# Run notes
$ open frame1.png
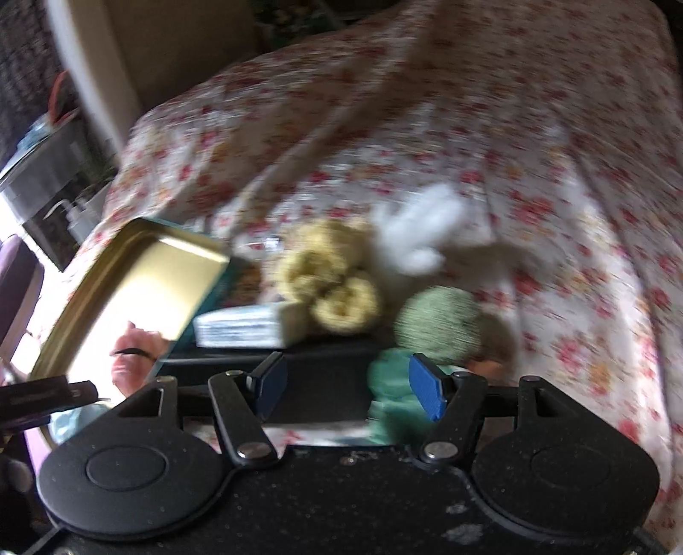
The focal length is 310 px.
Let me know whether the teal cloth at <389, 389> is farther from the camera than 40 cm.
No

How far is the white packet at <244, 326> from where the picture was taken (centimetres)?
I'd say 21.8 cm.

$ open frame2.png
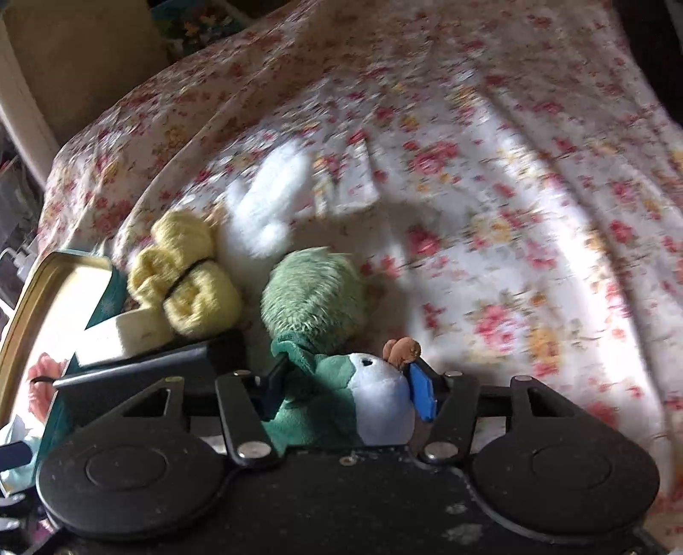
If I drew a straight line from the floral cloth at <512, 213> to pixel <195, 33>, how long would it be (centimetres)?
Roughly 86.7 cm in a straight line.

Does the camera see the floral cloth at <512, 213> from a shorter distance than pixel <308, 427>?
No

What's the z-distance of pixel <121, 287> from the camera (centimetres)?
Estimated at 25.4 cm.

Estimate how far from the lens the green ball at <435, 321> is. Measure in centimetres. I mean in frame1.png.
It's 21.3 cm away.

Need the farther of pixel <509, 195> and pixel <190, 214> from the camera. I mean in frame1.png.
I'd go with pixel <190, 214>.

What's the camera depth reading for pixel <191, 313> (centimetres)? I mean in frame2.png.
About 18.2 cm from the camera.

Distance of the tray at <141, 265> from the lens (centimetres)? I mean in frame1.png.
Its depth is about 34.5 cm.

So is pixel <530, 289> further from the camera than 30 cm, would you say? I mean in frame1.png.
No

